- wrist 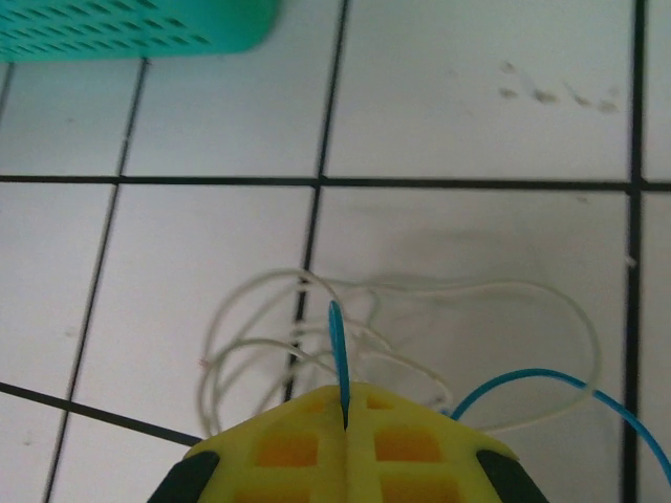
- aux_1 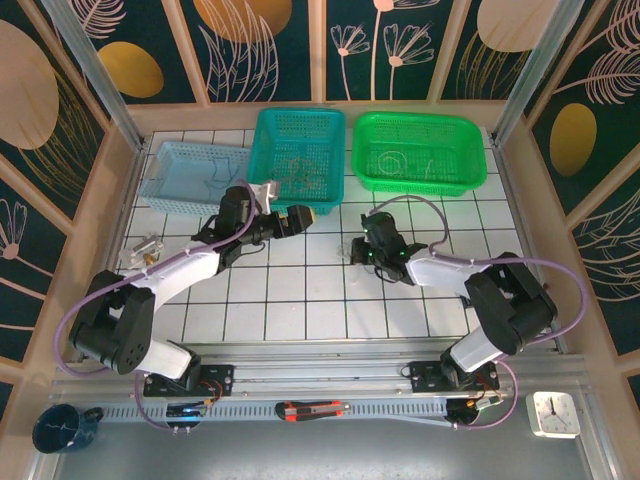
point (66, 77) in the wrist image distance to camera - 21.5 cm
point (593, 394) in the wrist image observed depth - 11.3 cm
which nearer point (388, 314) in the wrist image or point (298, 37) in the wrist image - point (388, 314) in the wrist image
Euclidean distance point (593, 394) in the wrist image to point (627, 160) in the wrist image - 6.8 cm
